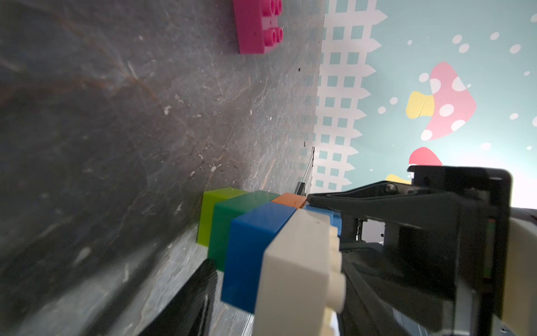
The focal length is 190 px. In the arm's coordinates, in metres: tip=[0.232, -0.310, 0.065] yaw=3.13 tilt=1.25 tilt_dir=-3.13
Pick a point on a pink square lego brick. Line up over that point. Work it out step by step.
Pink square lego brick: at (260, 34)
Spot straight below the gripper: (216, 252)
Offset right in the picture ≈ 0.079 m
Offset up in the picture ≈ 0.105 m
Picture right, in the arm's axes = (cos(yaw), sin(yaw)) = (cos(3.13), sin(3.13)) = (-1.000, 0.012)
Picture up, in the arm's axes = (-sin(yaw), cos(yaw)) = (-0.012, -1.000)
Move = offset right × picture right + offset up × picture up = 0.079 × (-1.000, 0.012) + 0.105 × (-0.012, -1.000) = (-0.080, -0.104) m
New position = tip + move = (0.232, -0.310) + (-0.080, -0.104) = (0.152, -0.414) m
Distance to move = √((-0.080)² + (-0.104)²) = 0.131 m
Already lined up (within 0.02 m)? 0.131 ≥ 0.02, so no
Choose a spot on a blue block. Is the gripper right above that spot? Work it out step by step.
Blue block: at (256, 226)
Spot straight below the gripper: (216, 252)
Offset right in the picture ≈ 0.001 m
Offset up in the picture ≈ 0.024 m
Picture right, in the arm's axes = (cos(yaw), sin(yaw)) = (cos(3.13), sin(3.13)) = (-1.000, 0.012)
Picture up, in the arm's axes = (-sin(yaw), cos(yaw)) = (-0.012, -1.000)
Move = offset right × picture right + offset up × picture up = 0.001 × (-1.000, 0.012) + 0.024 × (-0.012, -1.000) = (-0.001, -0.024) m
New position = tip + move = (0.232, -0.310) + (-0.001, -0.024) = (0.231, -0.334) m
Distance to move = √((-0.001)² + (-0.024)²) = 0.024 m
Lined up (within 0.02 m)? 0.024 ≥ 0.02, so no
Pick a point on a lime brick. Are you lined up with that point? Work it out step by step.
Lime brick: at (213, 196)
Spot straight below the gripper: (216, 252)
Offset right in the picture ≈ 0.020 m
Offset up in the picture ≈ 0.018 m
Picture right, in the arm's axes = (cos(yaw), sin(yaw)) = (cos(3.13), sin(3.13)) = (-1.000, 0.012)
Picture up, in the arm's axes = (-sin(yaw), cos(yaw)) = (-0.012, -1.000)
Move = offset right × picture right + offset up × picture up = 0.020 × (-1.000, 0.012) + 0.018 × (-0.012, -1.000) = (-0.020, -0.018) m
New position = tip + move = (0.232, -0.310) + (-0.020, -0.018) = (0.212, -0.328) m
Distance to move = √((-0.020)² + (-0.018)²) = 0.027 m
Lined up (within 0.02 m)? 0.027 ≥ 0.02, so no
